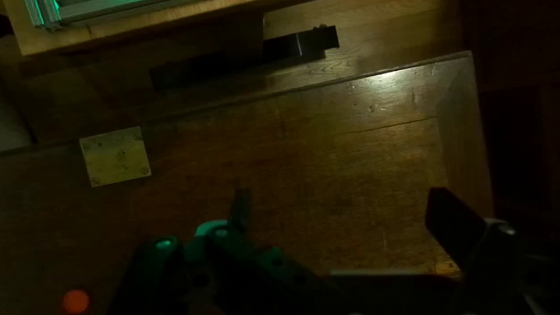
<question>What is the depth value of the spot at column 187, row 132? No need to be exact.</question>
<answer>approx. 43 centimeters</answer>
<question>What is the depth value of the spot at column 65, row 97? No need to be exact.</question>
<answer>approx. 118 centimeters</answer>
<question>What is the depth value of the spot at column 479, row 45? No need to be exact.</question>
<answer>approx. 96 centimeters</answer>
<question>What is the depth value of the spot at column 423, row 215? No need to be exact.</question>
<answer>approx. 45 centimeters</answer>
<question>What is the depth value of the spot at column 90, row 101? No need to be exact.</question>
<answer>approx. 118 centimeters</answer>
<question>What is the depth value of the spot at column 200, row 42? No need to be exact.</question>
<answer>approx. 116 centimeters</answer>
